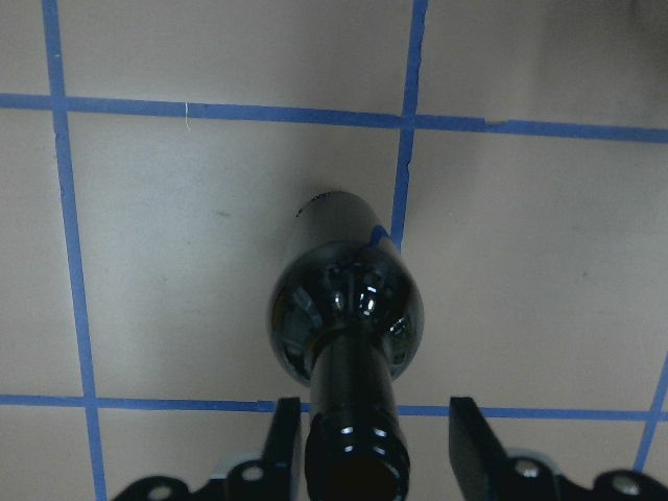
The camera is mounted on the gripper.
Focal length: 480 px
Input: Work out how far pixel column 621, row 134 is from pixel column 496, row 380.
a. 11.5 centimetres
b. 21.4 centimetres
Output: b. 21.4 centimetres
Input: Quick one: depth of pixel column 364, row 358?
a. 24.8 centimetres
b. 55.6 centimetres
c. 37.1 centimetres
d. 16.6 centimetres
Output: d. 16.6 centimetres
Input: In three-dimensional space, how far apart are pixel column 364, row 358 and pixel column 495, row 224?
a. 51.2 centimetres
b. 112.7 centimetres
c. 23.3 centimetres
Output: c. 23.3 centimetres
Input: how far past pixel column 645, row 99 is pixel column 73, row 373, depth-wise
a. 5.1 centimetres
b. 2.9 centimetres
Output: a. 5.1 centimetres
